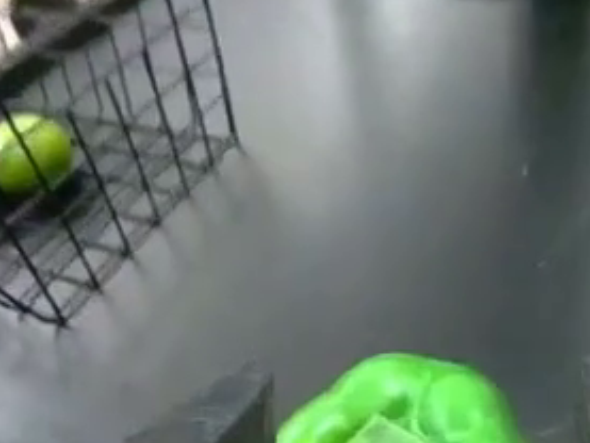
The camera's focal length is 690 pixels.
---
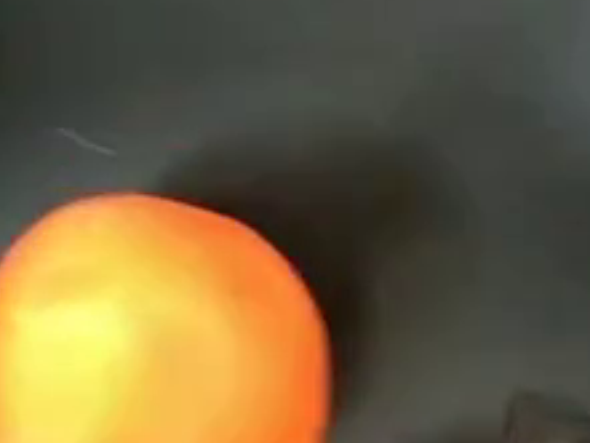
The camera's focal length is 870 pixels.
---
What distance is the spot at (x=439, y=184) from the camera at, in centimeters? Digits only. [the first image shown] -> 35.8
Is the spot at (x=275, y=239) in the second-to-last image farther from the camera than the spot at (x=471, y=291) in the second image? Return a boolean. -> true
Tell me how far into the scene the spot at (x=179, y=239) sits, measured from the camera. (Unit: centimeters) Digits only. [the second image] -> 14.8
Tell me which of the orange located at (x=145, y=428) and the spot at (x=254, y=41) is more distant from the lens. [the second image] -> spot at (x=254, y=41)
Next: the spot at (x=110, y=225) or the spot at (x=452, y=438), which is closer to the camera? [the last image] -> spot at (x=110, y=225)
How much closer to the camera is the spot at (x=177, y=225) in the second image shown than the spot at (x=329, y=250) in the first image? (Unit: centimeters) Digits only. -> 19.0
